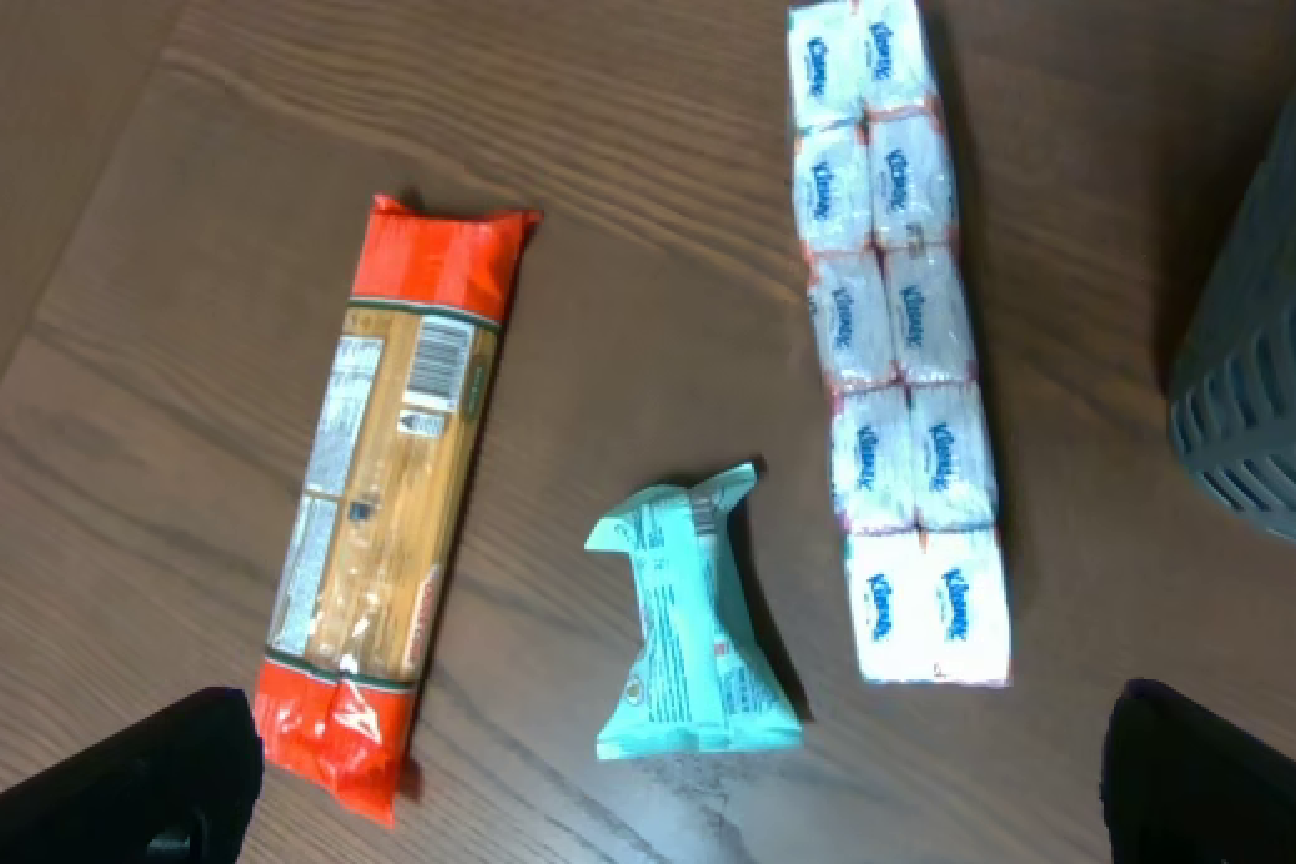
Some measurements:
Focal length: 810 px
Operator: Of the orange pasta packet at (428, 303) and the teal packet at (705, 702), how many sit further right in the photo than the teal packet at (705, 702): one or none? Format: JSON
Robot: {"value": "none"}
Operator: If columns are counted from the image's right edge, is the orange pasta packet at (428, 303)'s column number minus the teal packet at (705, 702)'s positive or negative? Format: JSON
Robot: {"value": "positive"}
